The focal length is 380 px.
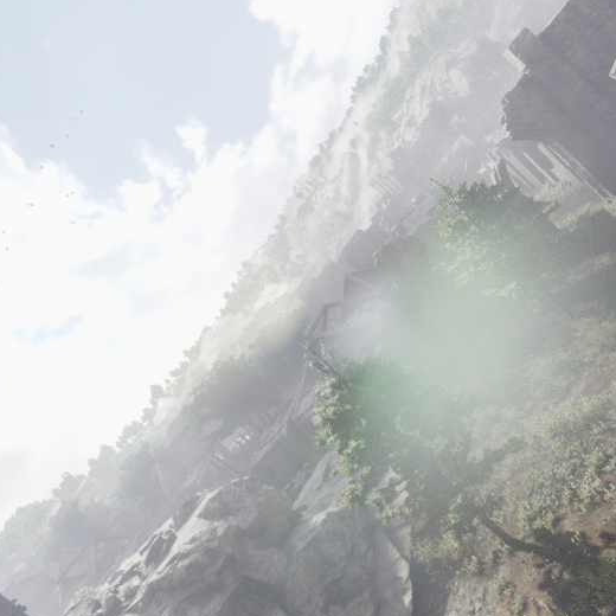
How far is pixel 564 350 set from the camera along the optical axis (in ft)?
53.0

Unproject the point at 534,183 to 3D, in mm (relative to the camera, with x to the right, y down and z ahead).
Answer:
(26407, -14464, 43954)

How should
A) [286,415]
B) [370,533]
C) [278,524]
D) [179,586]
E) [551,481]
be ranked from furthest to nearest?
1. [286,415]
2. [278,524]
3. [370,533]
4. [179,586]
5. [551,481]

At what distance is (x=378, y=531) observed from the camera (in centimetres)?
1449

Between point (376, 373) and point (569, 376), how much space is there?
9.54m

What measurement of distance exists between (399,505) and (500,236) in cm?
1198

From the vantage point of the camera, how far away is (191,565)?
12528 millimetres

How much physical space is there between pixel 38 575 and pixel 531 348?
3367 inches

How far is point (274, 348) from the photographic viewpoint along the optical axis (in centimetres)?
4752

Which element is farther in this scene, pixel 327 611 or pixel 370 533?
pixel 370 533

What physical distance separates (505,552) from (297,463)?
23403 mm

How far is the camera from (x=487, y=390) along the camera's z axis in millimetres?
18494

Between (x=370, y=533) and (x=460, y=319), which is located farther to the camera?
(x=460, y=319)

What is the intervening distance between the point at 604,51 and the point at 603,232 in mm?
10223

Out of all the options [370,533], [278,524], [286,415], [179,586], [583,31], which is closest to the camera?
[179,586]

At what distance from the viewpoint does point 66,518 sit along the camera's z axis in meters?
65.2

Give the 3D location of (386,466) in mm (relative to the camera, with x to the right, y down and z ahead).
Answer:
(2307, 4616, 10864)

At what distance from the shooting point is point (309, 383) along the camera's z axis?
27.2m

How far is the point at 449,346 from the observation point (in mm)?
25789

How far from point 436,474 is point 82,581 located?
41.1 metres

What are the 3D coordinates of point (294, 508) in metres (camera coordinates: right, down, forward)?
(-0.70, 10.65, 19.78)

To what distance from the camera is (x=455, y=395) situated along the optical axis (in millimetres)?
11285

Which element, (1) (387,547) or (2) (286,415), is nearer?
(1) (387,547)
